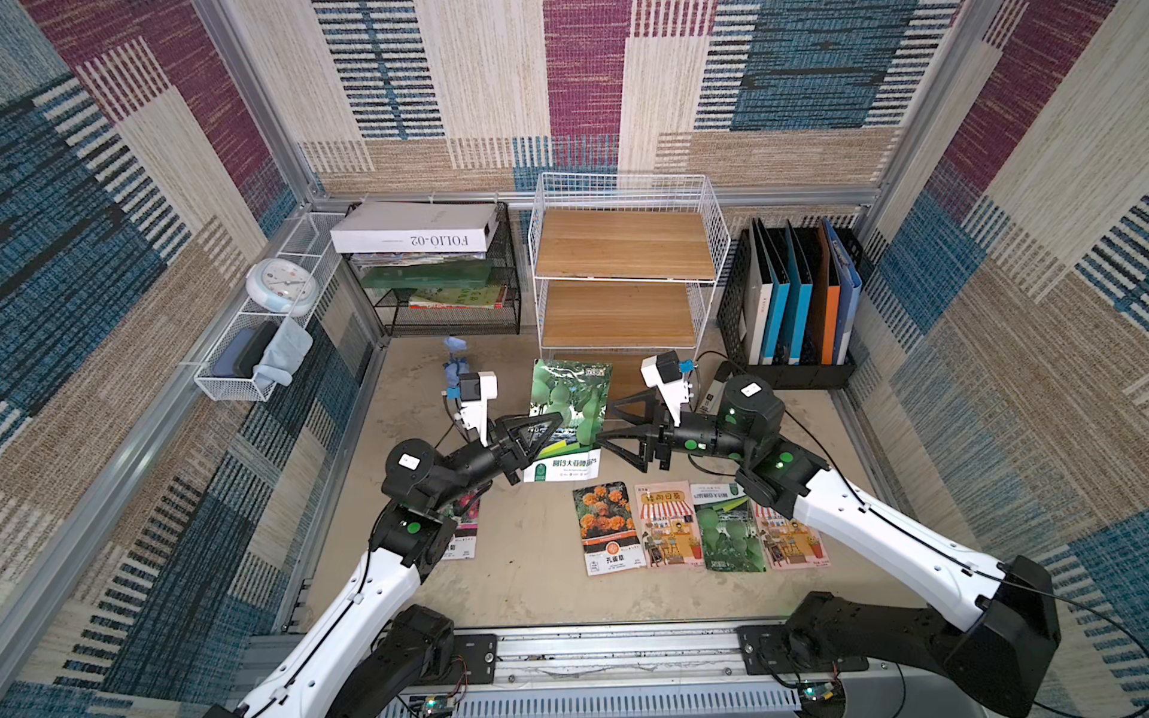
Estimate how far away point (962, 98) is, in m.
0.776
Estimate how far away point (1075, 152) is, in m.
0.599
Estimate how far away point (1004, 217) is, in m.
0.701
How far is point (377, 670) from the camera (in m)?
0.565
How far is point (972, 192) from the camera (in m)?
0.759
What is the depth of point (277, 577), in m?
0.850
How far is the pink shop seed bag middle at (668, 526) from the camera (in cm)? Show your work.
Actual size ≈ 11.5 cm
Edge pixels: (639, 529), (697, 522)
Apparent size = √((697 − 639)² + (529 − 522)²) = 58 px
Focal length ≈ 450 px
Distance from the camera = focal length × actual size / apparent size = 450 × 11.5 / 58 = 89.2 cm
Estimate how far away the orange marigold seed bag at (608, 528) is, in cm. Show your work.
Actual size ≈ 11.5 cm
Edge pixels: (580, 534), (637, 523)
Apparent size = √((637 − 580)² + (534 − 523)²) = 58 px
Distance from the camera = focal length × actual size / apparent size = 450 × 11.5 / 58 = 89.2 cm
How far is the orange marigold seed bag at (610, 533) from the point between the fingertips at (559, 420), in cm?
35.8
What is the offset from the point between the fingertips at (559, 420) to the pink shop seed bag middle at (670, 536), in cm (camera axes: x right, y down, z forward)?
20.3, 25.0, 24.4
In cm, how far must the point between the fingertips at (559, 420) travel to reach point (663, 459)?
15.1
